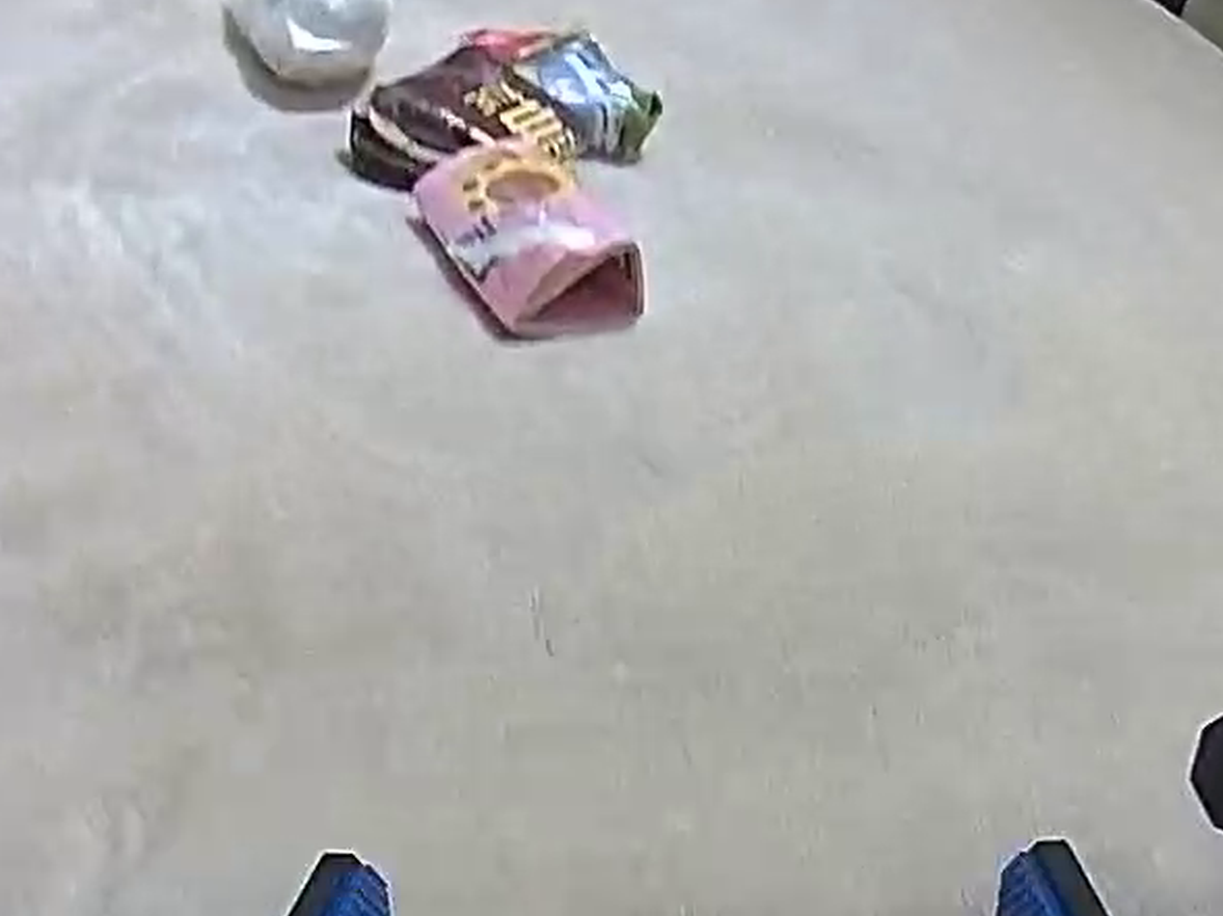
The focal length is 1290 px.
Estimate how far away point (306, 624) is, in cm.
23.1
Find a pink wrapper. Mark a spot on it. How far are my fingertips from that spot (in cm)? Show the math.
Where the fingertips would meet: at (701, 899), depth ≈ 13.1 cm
Pink wrapper: at (540, 250), depth ≈ 29.9 cm
Forward = object depth - fingertip depth = 29.9 - 13.1 = 16.8 cm
Right of the fingertips ≈ -3.9 cm
Down from the fingertips ≈ -11.0 cm
Distance = sqrt(forward^2 + right^2 + down^2) = sqrt(16.8^2 + (-3.9)^2 + (-11.0)^2) = 20.5 cm
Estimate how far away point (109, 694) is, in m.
0.206
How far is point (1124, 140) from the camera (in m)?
0.668
